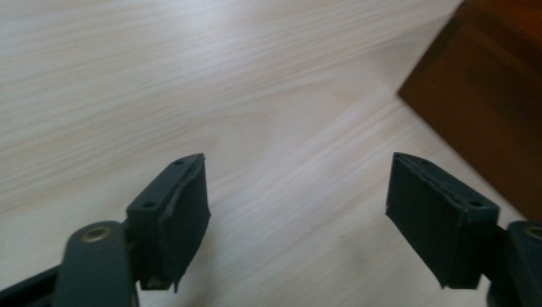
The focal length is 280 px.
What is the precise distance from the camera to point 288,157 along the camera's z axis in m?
0.14

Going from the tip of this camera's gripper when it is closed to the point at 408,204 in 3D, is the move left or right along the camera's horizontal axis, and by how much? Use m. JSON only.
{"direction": "right", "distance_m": 0.033}

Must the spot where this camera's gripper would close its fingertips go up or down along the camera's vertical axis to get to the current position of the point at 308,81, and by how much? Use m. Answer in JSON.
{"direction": "up", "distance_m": 0.050}

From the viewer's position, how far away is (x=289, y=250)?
115 mm

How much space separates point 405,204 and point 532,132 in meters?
0.08

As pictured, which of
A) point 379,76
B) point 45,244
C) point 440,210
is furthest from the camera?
point 379,76

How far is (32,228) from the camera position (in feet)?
0.35

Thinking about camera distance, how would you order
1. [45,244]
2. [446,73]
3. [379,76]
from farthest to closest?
[379,76]
[446,73]
[45,244]

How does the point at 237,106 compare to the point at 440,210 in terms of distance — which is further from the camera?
the point at 237,106

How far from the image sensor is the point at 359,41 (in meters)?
0.19

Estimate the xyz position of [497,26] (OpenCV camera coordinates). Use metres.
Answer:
(0.093, -0.052, 0.113)

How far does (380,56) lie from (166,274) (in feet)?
0.58

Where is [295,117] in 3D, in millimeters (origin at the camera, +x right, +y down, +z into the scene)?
(13, -20, 150)

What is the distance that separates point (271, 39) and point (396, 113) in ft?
0.30

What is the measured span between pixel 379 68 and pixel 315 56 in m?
0.04

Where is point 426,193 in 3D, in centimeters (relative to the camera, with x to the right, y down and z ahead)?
(4.3, 1.1, 7.7)

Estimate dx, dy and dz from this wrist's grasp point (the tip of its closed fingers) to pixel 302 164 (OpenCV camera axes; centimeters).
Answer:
(0.6, -0.2, 2.2)

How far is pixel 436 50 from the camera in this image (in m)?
0.14

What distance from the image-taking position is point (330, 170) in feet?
0.45

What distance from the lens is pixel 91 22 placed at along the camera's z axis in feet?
0.55

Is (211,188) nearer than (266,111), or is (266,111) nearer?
(211,188)

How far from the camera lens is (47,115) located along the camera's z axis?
0.436 feet

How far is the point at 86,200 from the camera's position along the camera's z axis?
11.6 centimetres

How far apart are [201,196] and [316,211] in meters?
0.06

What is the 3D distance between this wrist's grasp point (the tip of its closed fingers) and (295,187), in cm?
1.8

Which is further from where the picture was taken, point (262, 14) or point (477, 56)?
point (262, 14)

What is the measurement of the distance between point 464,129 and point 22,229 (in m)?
0.20
